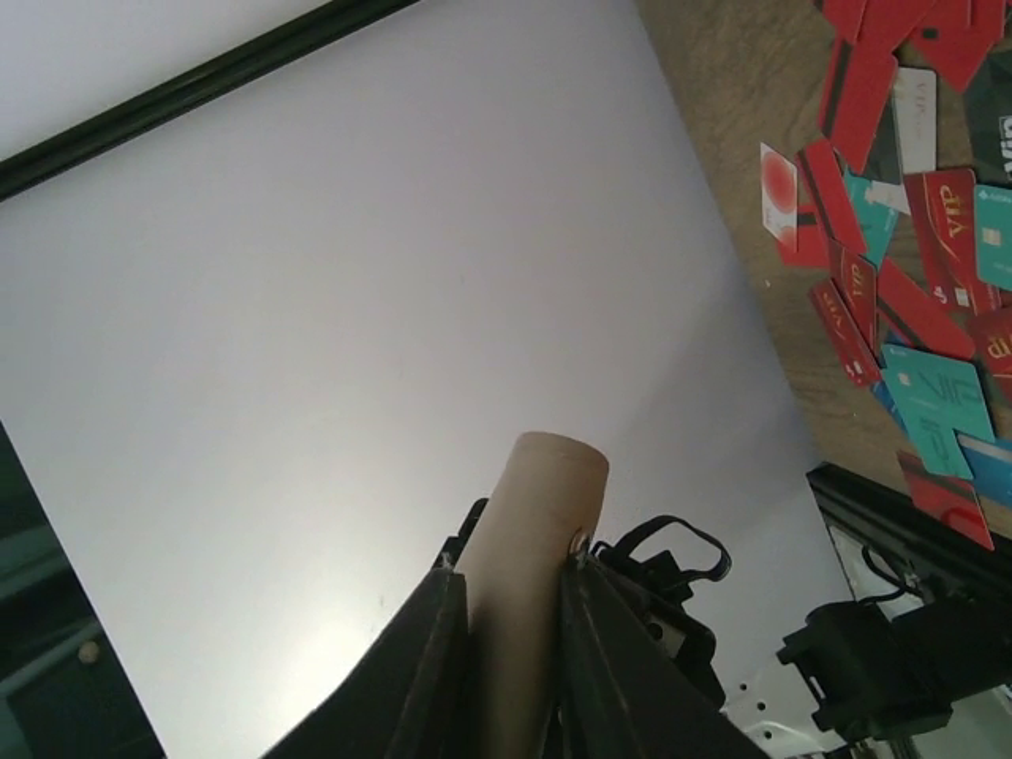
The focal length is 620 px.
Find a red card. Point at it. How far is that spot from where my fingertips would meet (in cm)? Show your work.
Where the fingertips would meet: at (513, 602), depth: about 9.5 cm
Red card: at (816, 162), depth: about 44.3 cm
Ahead = object depth - fingertip depth = 44.3 - 9.5 = 34.8 cm
Right of the fingertips: about 22.6 cm
Down from the fingertips: about -19.2 cm
Total distance = sqrt(ahead^2 + right^2 + down^2) = sqrt(34.8^2 + 22.6^2 + (-19.2)^2) = 45.7 cm
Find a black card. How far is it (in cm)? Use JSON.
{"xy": [883, 158], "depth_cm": 36.9}
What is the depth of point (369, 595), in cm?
78.5
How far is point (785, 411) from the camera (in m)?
0.75
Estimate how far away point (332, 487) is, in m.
0.78
